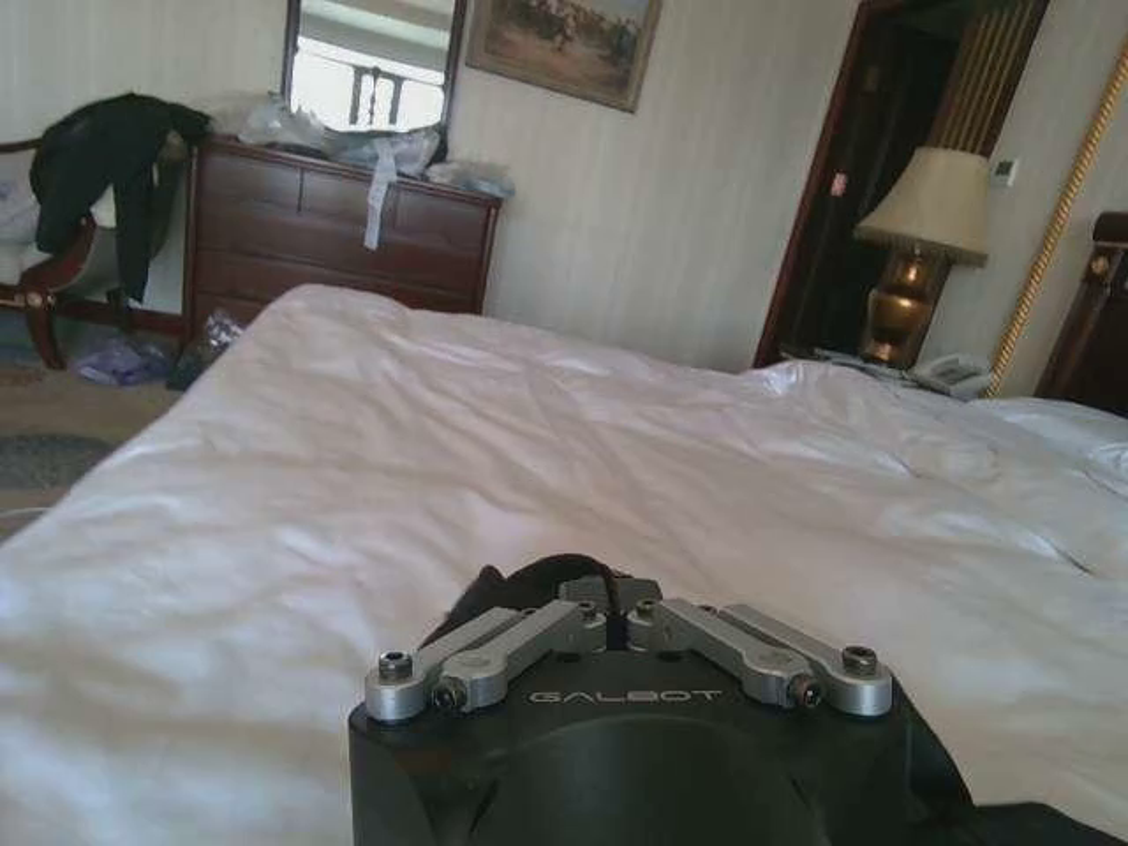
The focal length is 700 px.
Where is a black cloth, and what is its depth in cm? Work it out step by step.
Pixel: (108, 145)
Edges: (35, 154), (152, 199)
Size in pixels = sqrt((152 - 35)^2 + (199 - 154)^2) = 125 px
Real size ≈ 41.9 cm
Distance = focal length * real size / size in pixels = 700 * 41.9 / 125 = 234.6 cm
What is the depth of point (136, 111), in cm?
222.9
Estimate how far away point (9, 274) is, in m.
2.310
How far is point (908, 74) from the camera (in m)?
3.309
